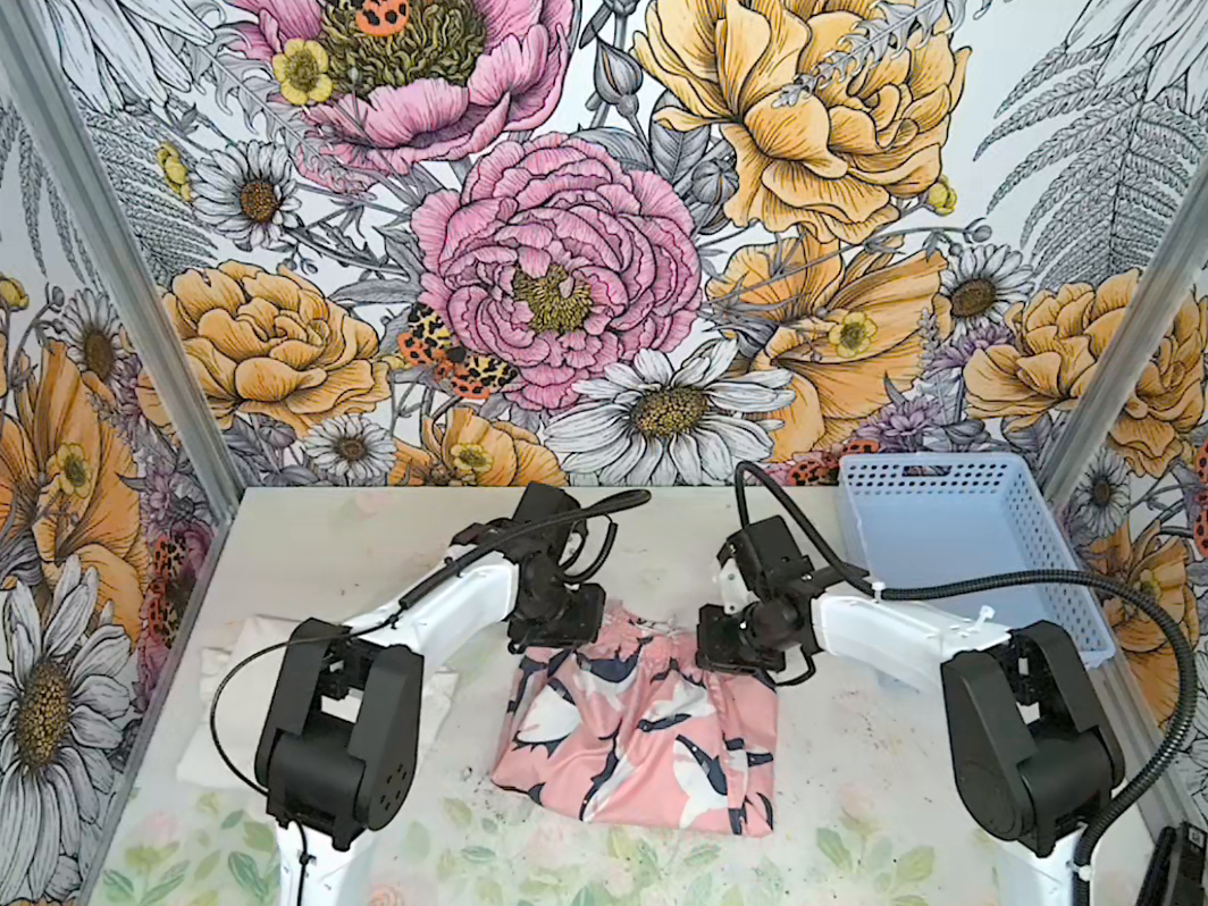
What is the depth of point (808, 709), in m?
1.01
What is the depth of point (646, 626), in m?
1.07
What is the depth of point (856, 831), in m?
0.92
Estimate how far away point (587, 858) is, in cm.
89.9
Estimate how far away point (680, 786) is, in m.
0.91
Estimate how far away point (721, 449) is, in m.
1.23
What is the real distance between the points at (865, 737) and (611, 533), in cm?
38.9
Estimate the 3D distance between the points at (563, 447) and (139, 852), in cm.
71.1
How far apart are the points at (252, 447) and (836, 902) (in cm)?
95.6
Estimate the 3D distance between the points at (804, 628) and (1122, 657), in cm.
60.1
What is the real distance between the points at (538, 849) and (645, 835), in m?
0.11
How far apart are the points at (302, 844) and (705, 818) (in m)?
0.45
